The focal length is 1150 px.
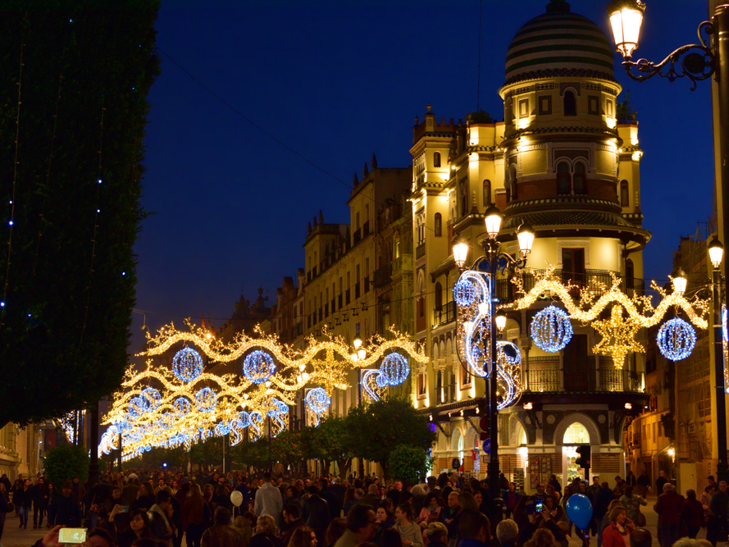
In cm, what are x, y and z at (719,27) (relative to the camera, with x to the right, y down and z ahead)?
(343, -238, 1111)

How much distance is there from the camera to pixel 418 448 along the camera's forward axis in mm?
40465

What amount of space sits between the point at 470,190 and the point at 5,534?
24.8 m

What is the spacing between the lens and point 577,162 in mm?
45141

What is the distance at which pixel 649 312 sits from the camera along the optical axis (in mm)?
46729

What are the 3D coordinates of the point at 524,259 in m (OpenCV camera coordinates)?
(3.09, -0.27, 22.24)

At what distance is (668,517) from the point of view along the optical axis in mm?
19663

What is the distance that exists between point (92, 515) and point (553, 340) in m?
23.2

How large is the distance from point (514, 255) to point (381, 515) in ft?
108

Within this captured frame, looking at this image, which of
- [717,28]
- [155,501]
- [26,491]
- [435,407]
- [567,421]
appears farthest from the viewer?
[435,407]

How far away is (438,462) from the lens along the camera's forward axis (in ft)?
174

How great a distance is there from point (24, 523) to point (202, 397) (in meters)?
19.6

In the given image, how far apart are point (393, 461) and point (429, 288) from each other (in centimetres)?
1585

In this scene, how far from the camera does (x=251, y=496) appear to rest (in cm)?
2907

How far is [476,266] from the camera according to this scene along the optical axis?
84.4 ft

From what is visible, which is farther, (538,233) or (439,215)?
(439,215)

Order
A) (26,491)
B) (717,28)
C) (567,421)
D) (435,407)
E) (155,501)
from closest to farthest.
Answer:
(717,28)
(155,501)
(26,491)
(567,421)
(435,407)

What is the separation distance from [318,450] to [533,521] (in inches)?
1728

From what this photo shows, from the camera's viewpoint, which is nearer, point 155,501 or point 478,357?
point 155,501

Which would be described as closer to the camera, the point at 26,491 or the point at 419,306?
the point at 26,491

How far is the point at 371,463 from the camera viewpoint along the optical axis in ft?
202

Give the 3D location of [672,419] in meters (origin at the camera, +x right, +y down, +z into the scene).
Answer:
(15.06, 7.15, 56.35)

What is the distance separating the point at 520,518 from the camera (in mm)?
16027
